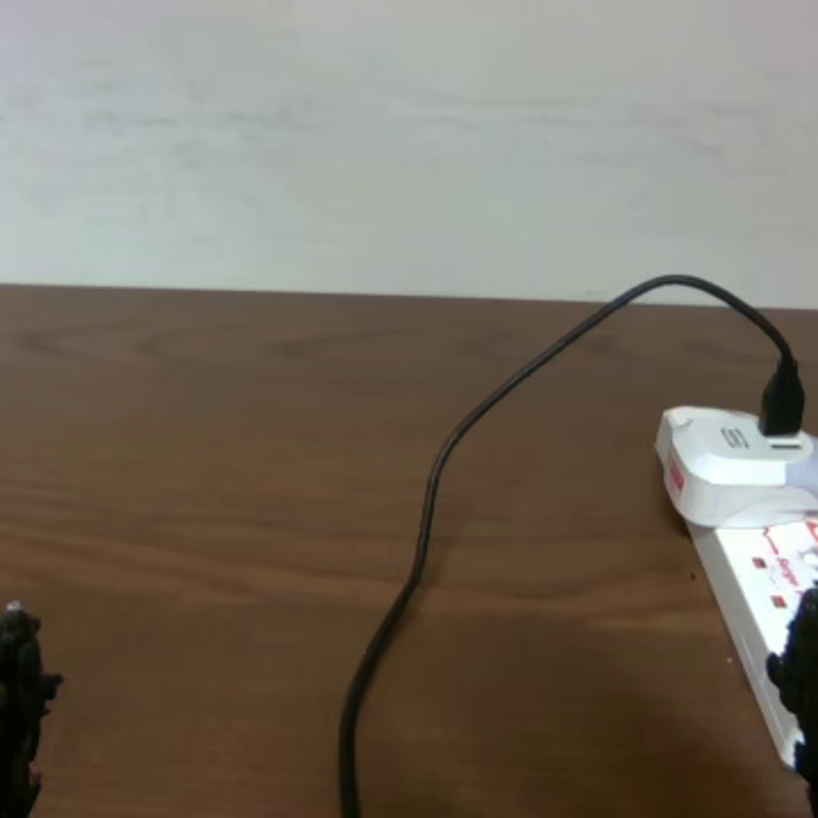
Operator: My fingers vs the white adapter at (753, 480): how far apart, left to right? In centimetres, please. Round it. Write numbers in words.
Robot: Right: fifteen centimetres
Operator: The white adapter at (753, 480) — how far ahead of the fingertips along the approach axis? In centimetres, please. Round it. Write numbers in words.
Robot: Twenty centimetres
